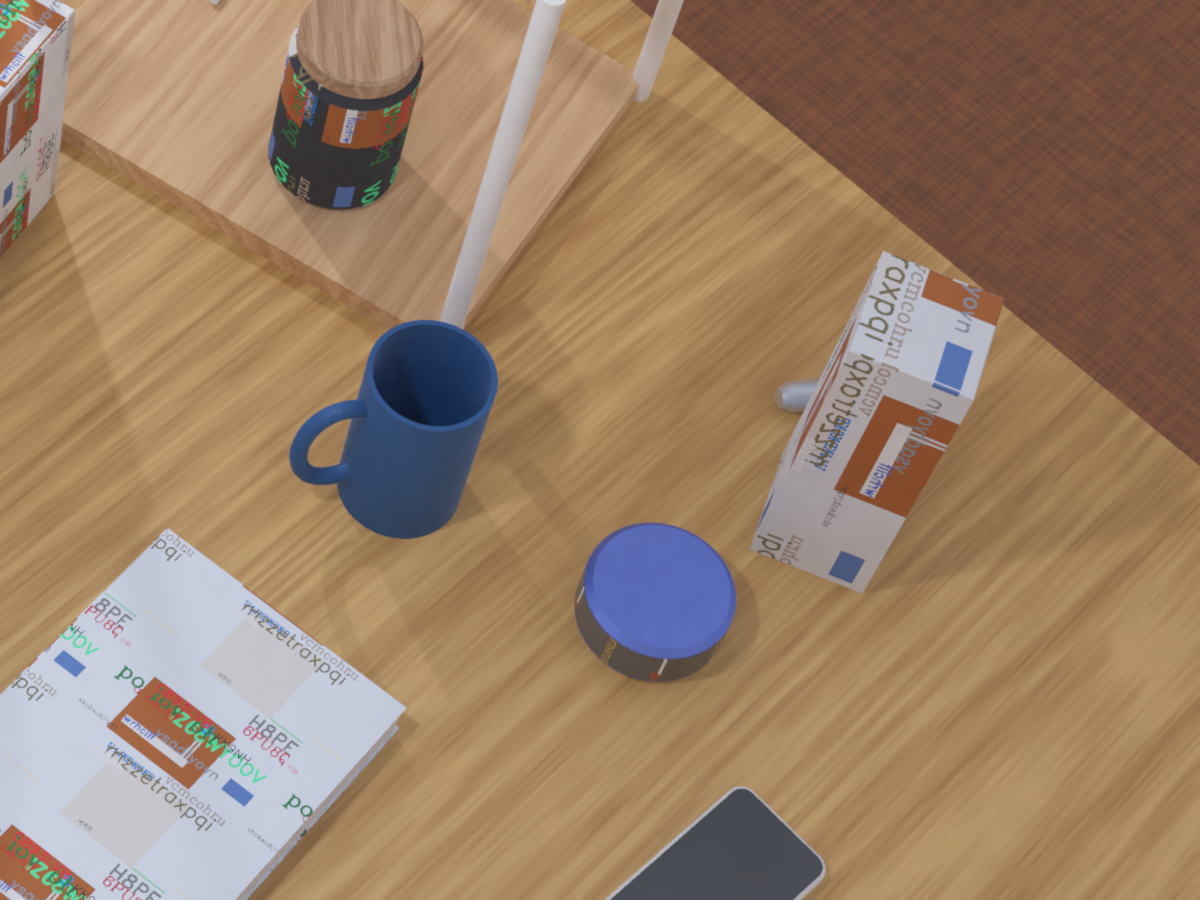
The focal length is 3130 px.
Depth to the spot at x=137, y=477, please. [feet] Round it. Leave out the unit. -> 6
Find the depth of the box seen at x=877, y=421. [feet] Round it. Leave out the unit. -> 5
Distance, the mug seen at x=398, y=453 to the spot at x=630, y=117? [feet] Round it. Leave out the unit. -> 1
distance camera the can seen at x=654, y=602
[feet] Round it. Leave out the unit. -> 6
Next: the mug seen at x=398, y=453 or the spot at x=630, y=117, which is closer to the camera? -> mug seen at x=398, y=453
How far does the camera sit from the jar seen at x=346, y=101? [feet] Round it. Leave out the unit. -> 6
